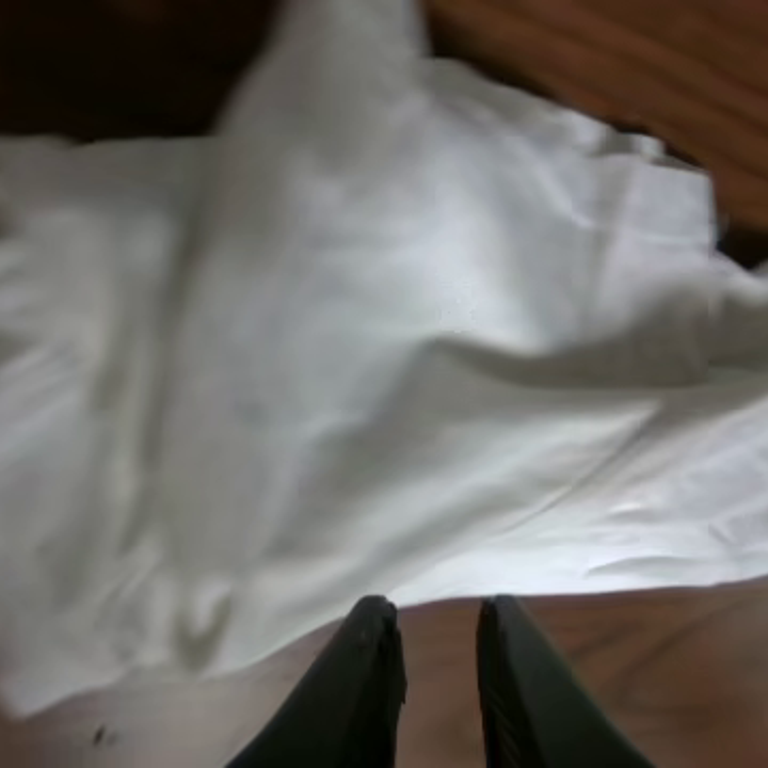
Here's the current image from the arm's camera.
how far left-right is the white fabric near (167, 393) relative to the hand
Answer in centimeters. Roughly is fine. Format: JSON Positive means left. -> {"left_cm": 7}
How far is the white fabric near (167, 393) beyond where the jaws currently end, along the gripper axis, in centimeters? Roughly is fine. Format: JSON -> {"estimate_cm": 8}
